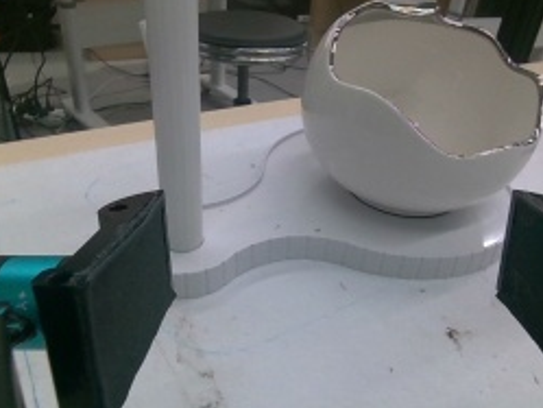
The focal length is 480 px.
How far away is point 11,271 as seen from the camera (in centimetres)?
8.0

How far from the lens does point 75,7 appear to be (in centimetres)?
158.2

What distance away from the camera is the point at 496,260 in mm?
268

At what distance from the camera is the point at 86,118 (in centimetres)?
170.7

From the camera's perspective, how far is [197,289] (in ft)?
0.76

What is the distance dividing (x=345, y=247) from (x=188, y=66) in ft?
0.41

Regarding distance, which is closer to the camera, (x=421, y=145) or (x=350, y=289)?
(x=421, y=145)

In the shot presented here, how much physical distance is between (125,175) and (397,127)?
0.611ft

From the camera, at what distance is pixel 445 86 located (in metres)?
0.31

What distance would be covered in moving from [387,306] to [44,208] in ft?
0.67

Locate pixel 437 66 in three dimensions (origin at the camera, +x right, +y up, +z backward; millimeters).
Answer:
(110, 91, -309)

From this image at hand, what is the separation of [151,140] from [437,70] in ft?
0.69

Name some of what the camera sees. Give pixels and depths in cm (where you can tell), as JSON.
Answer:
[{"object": "egg-shaped bowl", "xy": [421, 118]}, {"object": "upright post", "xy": [175, 94], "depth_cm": 19.8}, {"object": "white stand", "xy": [345, 249], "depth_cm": 25.5}]

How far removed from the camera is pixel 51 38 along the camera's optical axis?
2.54 metres

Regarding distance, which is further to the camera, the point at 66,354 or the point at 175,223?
the point at 175,223

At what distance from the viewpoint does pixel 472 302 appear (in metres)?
0.24

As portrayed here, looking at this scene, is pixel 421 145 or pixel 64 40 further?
pixel 64 40

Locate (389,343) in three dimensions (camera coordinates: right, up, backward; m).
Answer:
(0.055, -0.065, -0.215)
